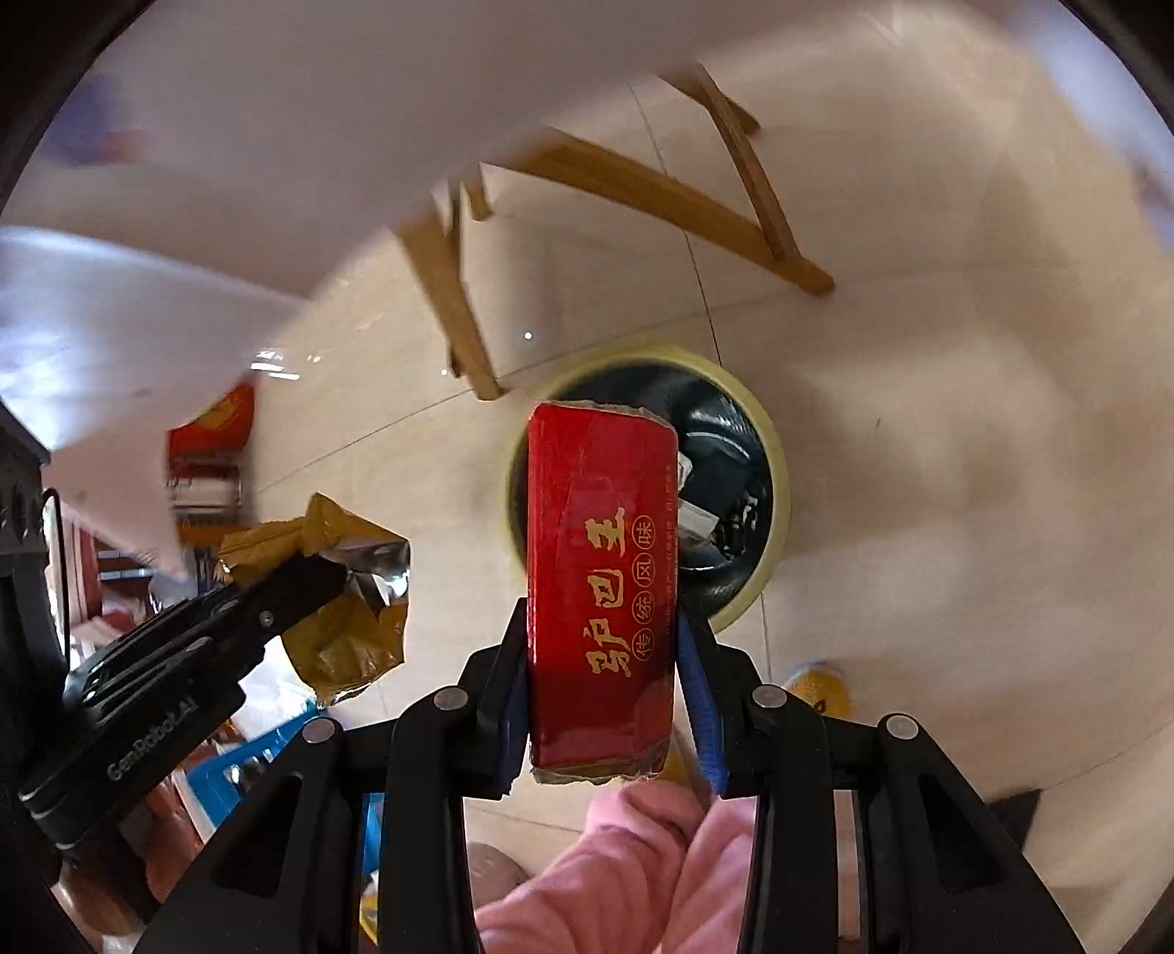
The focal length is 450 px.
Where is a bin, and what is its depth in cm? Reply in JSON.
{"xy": [778, 470], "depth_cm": 30.3}
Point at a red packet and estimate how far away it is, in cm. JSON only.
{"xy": [602, 580], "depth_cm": 9.8}
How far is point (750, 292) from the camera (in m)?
0.535
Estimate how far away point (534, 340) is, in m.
0.668
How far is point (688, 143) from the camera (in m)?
0.561
